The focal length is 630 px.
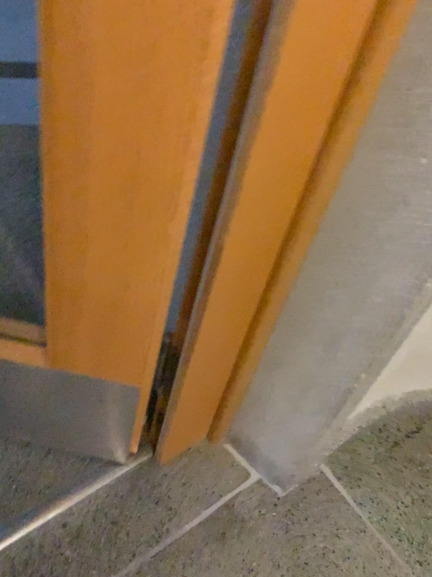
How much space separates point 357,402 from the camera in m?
1.05

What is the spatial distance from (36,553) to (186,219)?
0.70 meters

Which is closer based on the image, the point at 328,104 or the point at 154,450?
the point at 328,104

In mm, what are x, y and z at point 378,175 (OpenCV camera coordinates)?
(196, -136, 745)

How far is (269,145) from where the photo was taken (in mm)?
697

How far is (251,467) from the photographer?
1.35m

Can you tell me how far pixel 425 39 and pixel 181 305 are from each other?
53 cm

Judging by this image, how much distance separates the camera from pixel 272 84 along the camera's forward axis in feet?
2.04

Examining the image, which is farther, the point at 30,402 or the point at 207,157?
the point at 30,402

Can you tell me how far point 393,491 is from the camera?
1.38 metres

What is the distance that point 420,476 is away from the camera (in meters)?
1.41

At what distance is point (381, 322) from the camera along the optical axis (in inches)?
34.6

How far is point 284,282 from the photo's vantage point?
955mm

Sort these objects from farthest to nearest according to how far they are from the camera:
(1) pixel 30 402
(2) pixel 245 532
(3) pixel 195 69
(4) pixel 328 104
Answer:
1. (2) pixel 245 532
2. (1) pixel 30 402
3. (4) pixel 328 104
4. (3) pixel 195 69

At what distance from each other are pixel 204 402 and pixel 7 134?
1.08 metres

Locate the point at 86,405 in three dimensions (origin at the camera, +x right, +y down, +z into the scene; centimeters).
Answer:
(-23, 21, 115)

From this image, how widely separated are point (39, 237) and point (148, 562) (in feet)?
2.61

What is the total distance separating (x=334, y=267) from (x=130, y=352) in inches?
13.5

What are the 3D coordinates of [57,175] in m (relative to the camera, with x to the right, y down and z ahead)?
(-0.18, -0.13, 0.73)

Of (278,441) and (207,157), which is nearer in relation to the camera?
(207,157)

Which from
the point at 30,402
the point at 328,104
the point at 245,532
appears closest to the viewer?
the point at 328,104

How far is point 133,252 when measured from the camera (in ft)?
2.67

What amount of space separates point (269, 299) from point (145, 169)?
14.5 inches
